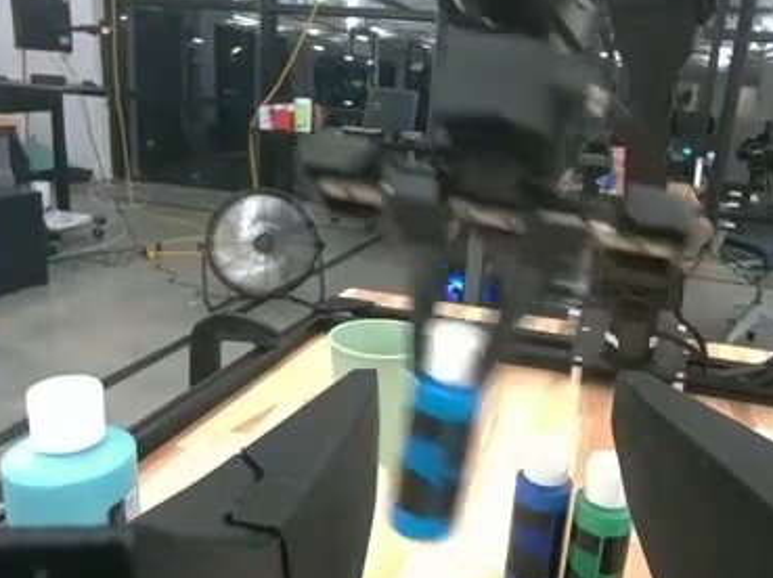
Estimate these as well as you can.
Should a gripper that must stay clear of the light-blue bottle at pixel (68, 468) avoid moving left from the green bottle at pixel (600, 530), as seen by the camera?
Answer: yes
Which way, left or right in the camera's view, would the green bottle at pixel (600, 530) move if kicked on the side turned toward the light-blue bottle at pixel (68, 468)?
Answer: right
